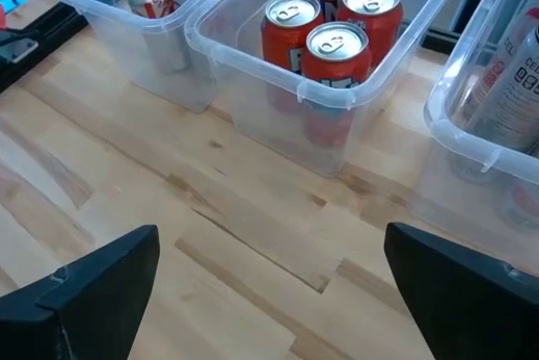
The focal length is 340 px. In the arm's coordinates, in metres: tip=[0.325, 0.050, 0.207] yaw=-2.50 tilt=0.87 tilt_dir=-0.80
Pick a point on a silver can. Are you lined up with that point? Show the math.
Silver can: at (535, 94)
Going straight down, the gripper lands at: (298, 324)
Offset right in the image ≈ 0.186 m
Offset up in the image ≈ 0.142 m
Image right, in the arm's axes = (cos(yaw), sin(yaw)) = (cos(-2.50), sin(-2.50)) = (-0.801, -0.598)
Image up, in the arm's axes = (-sin(yaw), cos(yaw)) = (0.598, -0.801)
Move = offset right × image right + offset up × image up = 0.186 × (-0.801, -0.598) + 0.142 × (0.598, -0.801) = (-0.064, -0.225) m
Target = tip + move = (0.325, 0.050) + (-0.064, -0.225) = (0.261, -0.175) m
Distance to move = √((-0.064)² + (-0.225)²) = 0.234 m
Lined up (within 0.02 m)? 0.234 ≥ 0.02, so no
